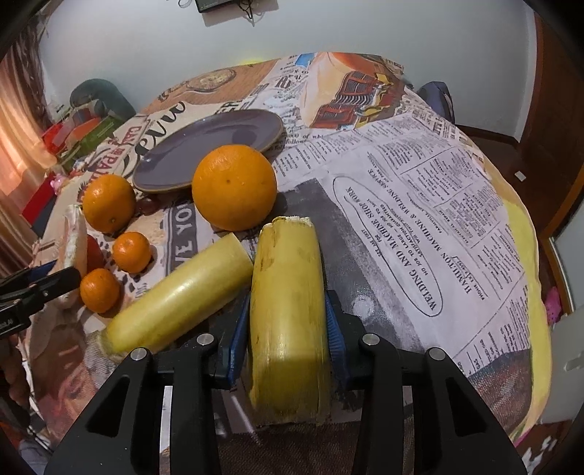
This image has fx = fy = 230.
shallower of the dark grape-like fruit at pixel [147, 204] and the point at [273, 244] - The point at [273, 244]
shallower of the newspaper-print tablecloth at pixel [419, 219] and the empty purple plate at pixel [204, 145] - The newspaper-print tablecloth
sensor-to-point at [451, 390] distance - 4.8 cm
